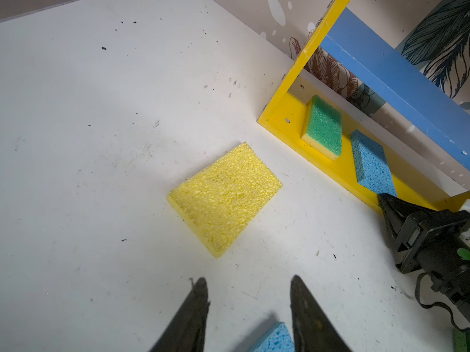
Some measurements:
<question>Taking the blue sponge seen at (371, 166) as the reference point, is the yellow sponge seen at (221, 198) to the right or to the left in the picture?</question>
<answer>left</answer>
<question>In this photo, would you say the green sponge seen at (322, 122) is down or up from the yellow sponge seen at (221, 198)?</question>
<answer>up</answer>
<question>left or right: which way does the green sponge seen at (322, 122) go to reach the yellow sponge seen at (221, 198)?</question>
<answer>left</answer>
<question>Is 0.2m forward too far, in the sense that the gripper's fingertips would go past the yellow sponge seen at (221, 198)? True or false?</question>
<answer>true</answer>
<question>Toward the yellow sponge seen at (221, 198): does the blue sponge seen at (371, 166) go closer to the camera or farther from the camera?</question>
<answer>closer</answer>
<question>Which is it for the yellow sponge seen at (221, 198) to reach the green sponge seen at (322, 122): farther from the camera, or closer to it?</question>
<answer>farther</answer>
